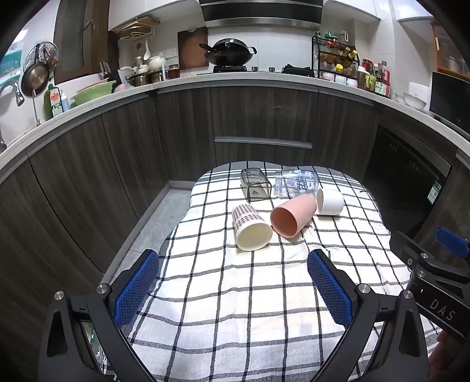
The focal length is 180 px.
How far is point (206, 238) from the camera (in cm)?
39.1
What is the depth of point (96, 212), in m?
0.65
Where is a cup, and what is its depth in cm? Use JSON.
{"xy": [253, 232], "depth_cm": 33.9}
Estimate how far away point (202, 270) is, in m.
0.33
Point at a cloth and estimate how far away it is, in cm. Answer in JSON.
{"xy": [224, 313], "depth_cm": 25.6}
